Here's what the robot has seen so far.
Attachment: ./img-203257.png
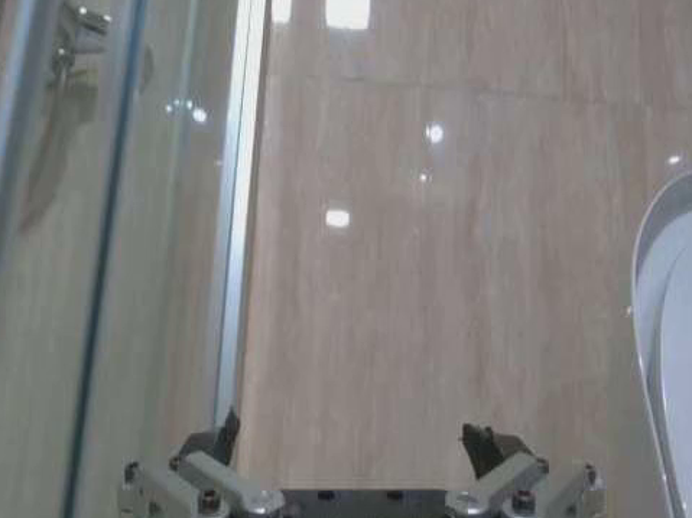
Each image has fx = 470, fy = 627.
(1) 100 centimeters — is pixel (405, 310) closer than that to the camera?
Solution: Yes
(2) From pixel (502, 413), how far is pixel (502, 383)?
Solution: 2.6 centimeters
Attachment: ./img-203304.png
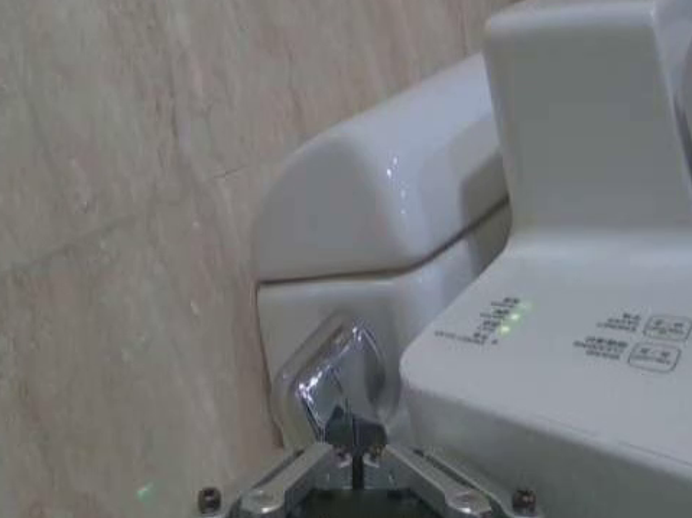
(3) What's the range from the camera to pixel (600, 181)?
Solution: 23.3 centimeters
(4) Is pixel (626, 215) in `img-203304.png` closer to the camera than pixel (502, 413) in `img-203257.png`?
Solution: Yes
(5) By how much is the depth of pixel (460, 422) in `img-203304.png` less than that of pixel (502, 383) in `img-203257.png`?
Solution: 37.5 centimeters
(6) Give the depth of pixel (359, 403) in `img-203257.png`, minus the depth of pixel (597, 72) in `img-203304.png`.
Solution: 30.5 centimeters
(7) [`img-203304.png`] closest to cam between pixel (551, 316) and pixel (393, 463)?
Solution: Pixel (393, 463)
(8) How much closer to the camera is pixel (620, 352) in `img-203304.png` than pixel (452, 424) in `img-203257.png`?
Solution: 36.0 centimeters
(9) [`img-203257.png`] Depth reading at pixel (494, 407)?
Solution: 53.8 centimeters
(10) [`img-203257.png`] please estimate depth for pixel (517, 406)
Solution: 53.8 centimeters
